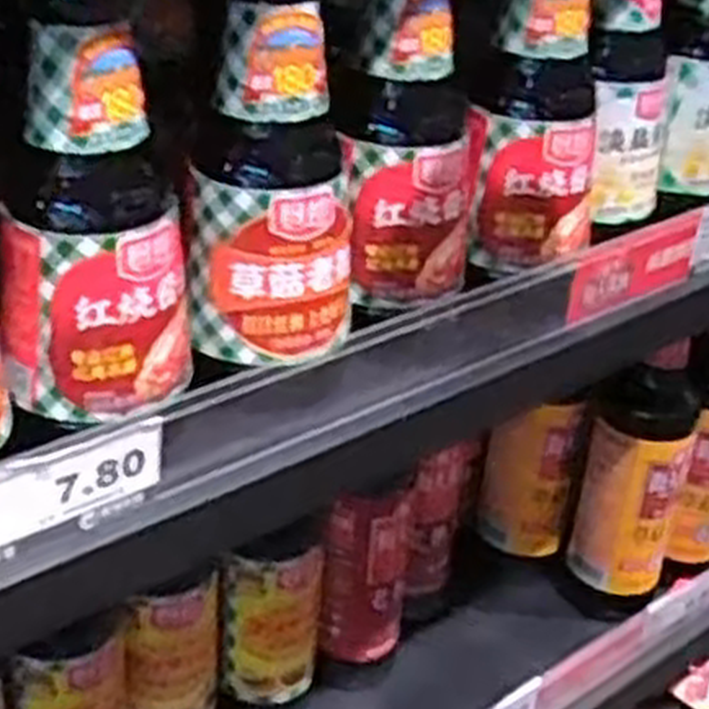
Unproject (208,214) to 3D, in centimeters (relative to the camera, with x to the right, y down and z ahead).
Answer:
(-5.7, -5.4, 43.6)

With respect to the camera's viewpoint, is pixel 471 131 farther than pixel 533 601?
No

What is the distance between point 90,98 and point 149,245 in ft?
0.184

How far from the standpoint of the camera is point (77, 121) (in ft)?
1.227

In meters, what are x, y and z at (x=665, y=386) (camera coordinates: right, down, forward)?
(0.190, 0.019, 0.721)

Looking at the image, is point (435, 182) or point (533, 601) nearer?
point (435, 182)

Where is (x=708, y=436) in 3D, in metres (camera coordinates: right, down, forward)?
(0.228, 0.052, 0.768)

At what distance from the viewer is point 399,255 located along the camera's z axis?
0.497m

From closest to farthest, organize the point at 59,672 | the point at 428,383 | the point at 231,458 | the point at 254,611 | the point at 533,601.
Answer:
the point at 231,458, the point at 428,383, the point at 59,672, the point at 254,611, the point at 533,601

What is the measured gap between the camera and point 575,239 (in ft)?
1.779

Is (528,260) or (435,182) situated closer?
(435,182)

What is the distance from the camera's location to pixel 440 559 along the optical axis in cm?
76.0

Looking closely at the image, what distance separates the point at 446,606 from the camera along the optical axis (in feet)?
2.651

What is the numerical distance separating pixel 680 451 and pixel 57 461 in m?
0.475

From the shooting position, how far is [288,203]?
0.428 m

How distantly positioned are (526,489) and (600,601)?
0.325ft

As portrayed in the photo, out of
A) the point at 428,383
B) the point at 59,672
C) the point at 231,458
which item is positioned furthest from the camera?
the point at 59,672

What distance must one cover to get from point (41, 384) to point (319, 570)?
0.909 ft

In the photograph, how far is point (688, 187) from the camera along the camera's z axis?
0.640m

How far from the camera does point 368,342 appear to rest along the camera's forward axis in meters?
0.471

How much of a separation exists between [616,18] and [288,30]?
219mm

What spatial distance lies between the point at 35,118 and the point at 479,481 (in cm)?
47.2

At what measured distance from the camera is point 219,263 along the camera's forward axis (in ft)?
1.448
